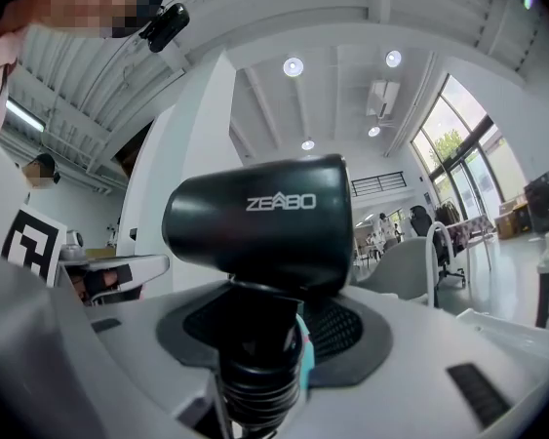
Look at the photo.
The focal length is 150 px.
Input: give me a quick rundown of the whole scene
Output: A wide-angle view of a bright indoor space with white walls and a high white ceiling with round lights. A black cylindrical device is mounted in the middle, close to the camera, with chairs and a large window on the right. On the left there's a black-and-white square marker and a person in a dark cap, with faces pixelated out.
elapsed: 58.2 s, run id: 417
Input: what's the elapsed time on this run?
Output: 58.2 s
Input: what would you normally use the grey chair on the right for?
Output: Sitting on
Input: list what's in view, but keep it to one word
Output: Chair
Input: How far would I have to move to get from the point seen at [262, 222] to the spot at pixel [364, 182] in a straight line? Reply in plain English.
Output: Around 6.40 meters, point to point.
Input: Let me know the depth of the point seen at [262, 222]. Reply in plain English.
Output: Maybe 0.08 meters.
